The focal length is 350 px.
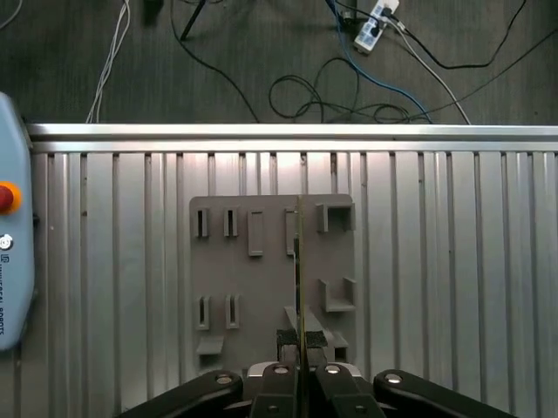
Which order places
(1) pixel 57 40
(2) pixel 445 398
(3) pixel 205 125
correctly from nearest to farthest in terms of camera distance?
(2) pixel 445 398, (3) pixel 205 125, (1) pixel 57 40

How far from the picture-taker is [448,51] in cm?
137.7

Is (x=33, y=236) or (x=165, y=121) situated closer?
(x=33, y=236)

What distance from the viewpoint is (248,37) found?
1.310 meters

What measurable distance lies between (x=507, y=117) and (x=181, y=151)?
4.781ft

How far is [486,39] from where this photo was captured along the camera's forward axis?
4.573ft

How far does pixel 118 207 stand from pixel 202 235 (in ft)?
0.379

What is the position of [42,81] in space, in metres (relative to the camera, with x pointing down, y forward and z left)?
(-0.488, 1.254, 0.864)

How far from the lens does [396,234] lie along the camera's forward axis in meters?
0.460

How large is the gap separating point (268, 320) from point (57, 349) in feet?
0.858

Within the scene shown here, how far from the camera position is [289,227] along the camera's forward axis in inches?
17.01

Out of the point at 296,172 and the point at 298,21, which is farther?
the point at 298,21

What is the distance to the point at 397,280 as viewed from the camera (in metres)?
0.456

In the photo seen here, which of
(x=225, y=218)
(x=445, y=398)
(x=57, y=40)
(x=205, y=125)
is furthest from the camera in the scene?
(x=57, y=40)

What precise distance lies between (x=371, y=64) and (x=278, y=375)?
4.732ft

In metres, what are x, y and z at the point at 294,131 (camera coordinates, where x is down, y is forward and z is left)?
(-0.107, 0.450, -0.022)

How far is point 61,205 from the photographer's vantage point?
427 millimetres

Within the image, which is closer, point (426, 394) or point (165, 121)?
point (426, 394)

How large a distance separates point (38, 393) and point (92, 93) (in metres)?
1.146

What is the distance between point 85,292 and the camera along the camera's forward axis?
425 millimetres

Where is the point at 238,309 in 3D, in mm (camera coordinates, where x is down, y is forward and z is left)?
(114, 411, 46)

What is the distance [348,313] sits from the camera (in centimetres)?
44.2

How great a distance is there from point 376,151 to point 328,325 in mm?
237
